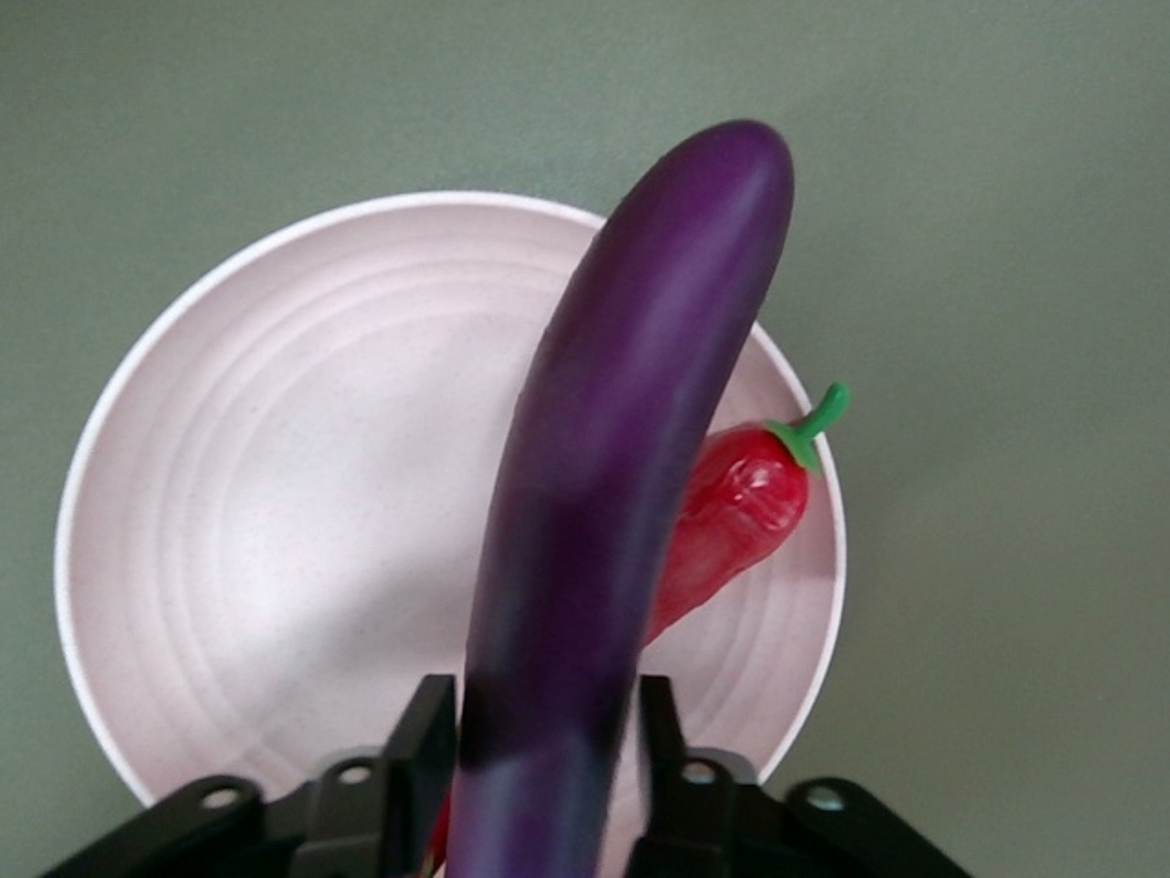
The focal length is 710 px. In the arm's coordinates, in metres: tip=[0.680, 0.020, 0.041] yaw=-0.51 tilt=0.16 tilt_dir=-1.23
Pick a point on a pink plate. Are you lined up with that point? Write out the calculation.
Pink plate: at (276, 514)
Where the gripper would land: (546, 715)
Offset right in the image ≈ -0.068 m
Offset up in the image ≈ 0.041 m
Image right, in the arm's axes = (cos(yaw), sin(yaw)) = (cos(-0.51), sin(-0.51)) = (0.873, -0.488)
Image up, in the arm's axes = (-sin(yaw), cos(yaw)) = (0.488, 0.873)
Move = offset right · image right + offset up · image up = -0.068 · (0.873, -0.488) + 0.041 · (0.488, 0.873) = (-0.039, 0.069) m
Target = tip + move = (0.680, 0.020) + (-0.039, 0.069) = (0.641, 0.089) m
Length of the move = √((-0.039)² + 0.069²) = 0.079 m
Lined up (within 0.02 m)? 0.079 ≥ 0.02, so no
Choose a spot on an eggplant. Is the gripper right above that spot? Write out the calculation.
Eggplant: at (622, 460)
Where the gripper would land: (546, 715)
Offset right in the image ≈ 0.013 m
Offset up in the image ≈ 0.067 m
Image right, in the arm's axes = (cos(yaw), sin(yaw)) = (cos(-0.51), sin(-0.51)) = (0.873, -0.488)
Image up, in the arm's axes = (-sin(yaw), cos(yaw)) = (0.488, 0.873)
Move = offset right · image right + offset up · image up = 0.013 · (0.873, -0.488) + 0.067 · (0.488, 0.873) = (0.044, 0.052) m
Target = tip + move = (0.680, 0.020) + (0.044, 0.052) = (0.724, 0.072) m
Length of the move = √(0.044² + 0.052²) = 0.068 m
Lined up (within 0.02 m)? 0.068 ≥ 0.02, so no
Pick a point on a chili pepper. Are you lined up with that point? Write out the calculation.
Chili pepper: at (741, 514)
Where the gripper would land: (546, 715)
Offset right in the image ≈ 0.051 m
Offset up in the image ≈ 0.041 m
Image right, in the arm's axes = (cos(yaw), sin(yaw)) = (cos(-0.51), sin(-0.51)) = (0.873, -0.488)
Image up, in the arm's axes = (-sin(yaw), cos(yaw)) = (0.488, 0.873)
Move = offset right · image right + offset up · image up = 0.051 · (0.873, -0.488) + 0.041 · (0.488, 0.873) = (0.065, 0.011) m
Target = tip + move = (0.680, 0.020) + (0.065, 0.011) = (0.745, 0.031) m
Length of the move = √(0.065² + 0.011²) = 0.066 m
Lined up (within 0.02 m)? 0.066 ≥ 0.02, so no
